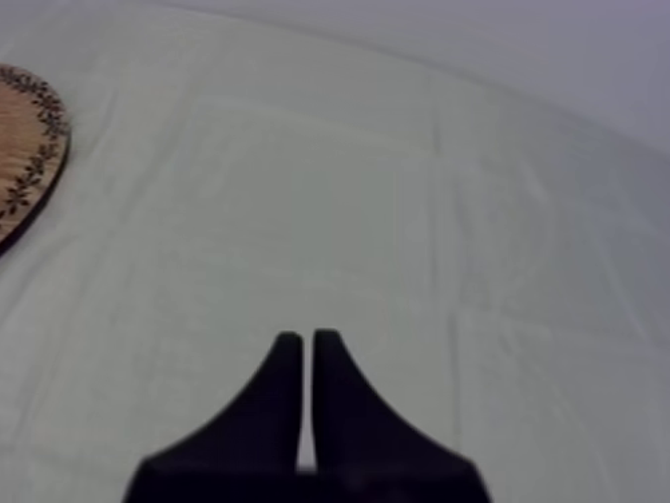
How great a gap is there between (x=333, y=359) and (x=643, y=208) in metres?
0.56

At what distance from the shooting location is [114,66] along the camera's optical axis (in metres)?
0.48

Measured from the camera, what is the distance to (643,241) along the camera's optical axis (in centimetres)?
47.5

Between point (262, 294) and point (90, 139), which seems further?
point (90, 139)

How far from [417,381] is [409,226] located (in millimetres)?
138

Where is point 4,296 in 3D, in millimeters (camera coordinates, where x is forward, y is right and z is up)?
(284, -211, -29)

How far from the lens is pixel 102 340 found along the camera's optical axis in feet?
0.93

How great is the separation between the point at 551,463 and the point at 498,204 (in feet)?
0.80

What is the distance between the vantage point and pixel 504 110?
582 millimetres

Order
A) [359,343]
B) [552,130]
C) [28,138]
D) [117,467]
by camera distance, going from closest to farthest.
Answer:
[117,467]
[359,343]
[28,138]
[552,130]

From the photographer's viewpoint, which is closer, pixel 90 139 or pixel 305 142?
pixel 90 139

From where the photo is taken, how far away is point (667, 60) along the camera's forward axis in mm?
553

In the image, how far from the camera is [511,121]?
1.866 feet

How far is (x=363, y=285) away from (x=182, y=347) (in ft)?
0.43

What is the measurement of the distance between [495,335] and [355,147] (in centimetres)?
21.1

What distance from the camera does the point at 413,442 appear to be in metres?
0.07

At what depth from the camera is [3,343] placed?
10.32 inches

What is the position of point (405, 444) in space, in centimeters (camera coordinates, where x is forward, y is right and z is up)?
(6.6, 1.0, -2.6)

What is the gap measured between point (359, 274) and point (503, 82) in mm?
393

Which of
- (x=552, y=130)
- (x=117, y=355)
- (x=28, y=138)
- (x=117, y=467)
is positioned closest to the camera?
(x=117, y=467)

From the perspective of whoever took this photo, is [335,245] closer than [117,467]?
No

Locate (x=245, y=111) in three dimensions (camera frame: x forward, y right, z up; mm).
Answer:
(463, -82, 129)

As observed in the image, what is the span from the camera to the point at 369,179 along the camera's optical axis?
0.43 meters
